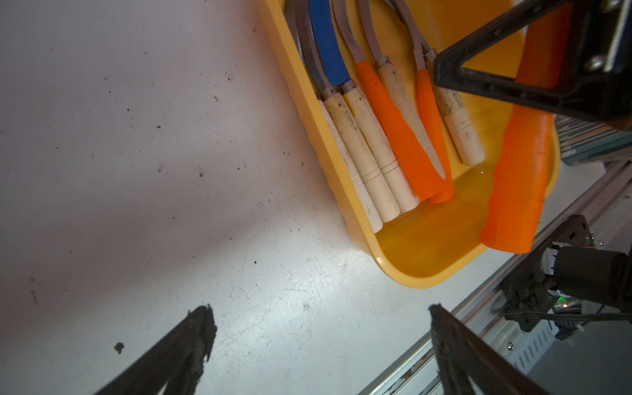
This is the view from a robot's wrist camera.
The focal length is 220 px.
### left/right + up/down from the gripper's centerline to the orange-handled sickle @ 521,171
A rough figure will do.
Move 14 cm to the right and 3 cm up.

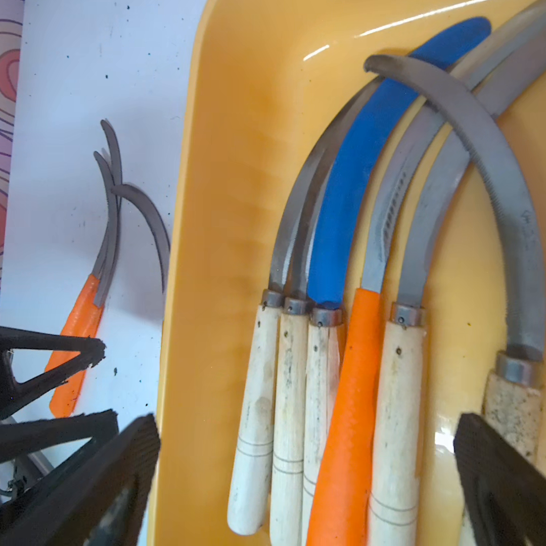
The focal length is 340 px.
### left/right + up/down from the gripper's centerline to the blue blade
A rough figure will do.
Move 7 cm to the right and 10 cm up.

